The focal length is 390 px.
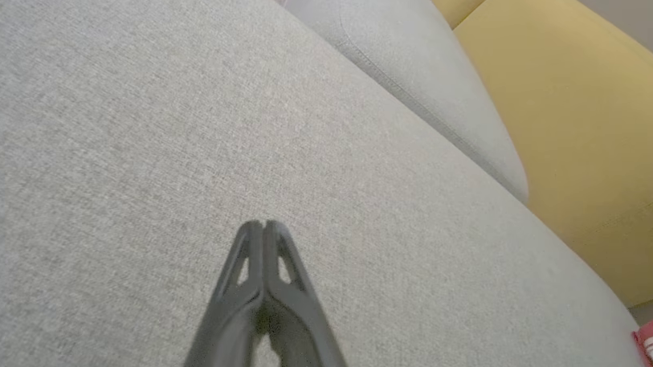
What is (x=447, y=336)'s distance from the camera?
0.795 ft

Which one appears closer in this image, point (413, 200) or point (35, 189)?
point (35, 189)

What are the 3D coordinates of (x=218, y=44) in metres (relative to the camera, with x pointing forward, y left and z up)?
(0.256, 0.071, 0.093)

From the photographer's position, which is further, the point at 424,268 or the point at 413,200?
the point at 413,200

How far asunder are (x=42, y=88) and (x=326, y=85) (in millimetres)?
223

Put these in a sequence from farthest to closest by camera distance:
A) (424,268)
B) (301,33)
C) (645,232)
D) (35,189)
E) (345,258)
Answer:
(645,232), (301,33), (424,268), (345,258), (35,189)

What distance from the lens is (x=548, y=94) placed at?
1086 mm

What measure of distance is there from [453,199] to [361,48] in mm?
398

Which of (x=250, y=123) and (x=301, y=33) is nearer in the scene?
(x=250, y=123)

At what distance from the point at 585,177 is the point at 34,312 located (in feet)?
3.206

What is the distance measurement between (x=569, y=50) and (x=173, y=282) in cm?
126.3

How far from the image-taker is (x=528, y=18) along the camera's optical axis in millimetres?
1359

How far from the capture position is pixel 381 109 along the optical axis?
39.3 cm

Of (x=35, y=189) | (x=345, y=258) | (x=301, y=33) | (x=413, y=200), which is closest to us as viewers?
(x=35, y=189)

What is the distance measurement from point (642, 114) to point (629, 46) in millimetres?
268

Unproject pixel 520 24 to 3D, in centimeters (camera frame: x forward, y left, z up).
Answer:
(136.8, -61.0, 50.8)

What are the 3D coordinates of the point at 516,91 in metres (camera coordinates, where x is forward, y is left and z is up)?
(1.183, -0.517, 0.255)

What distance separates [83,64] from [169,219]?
8.7 cm

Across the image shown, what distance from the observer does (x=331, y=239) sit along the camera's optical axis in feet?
0.714

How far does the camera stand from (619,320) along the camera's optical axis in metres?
0.541

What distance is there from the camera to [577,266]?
0.540m

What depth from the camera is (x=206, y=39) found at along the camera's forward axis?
25.0 cm

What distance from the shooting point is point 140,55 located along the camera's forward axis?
0.198 metres
